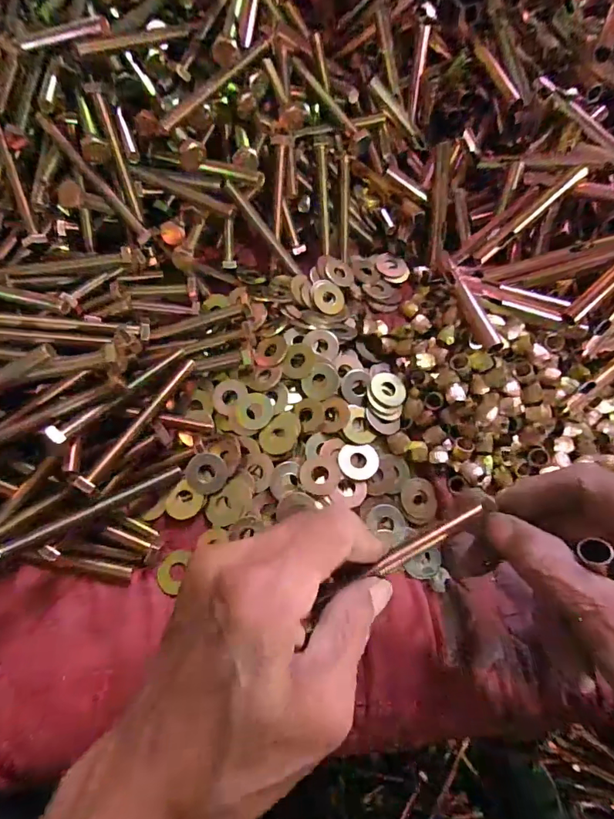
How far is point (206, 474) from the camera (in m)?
0.272
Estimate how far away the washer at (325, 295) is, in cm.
33.1
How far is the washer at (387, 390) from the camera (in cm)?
29.3
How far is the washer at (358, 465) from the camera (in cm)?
27.7
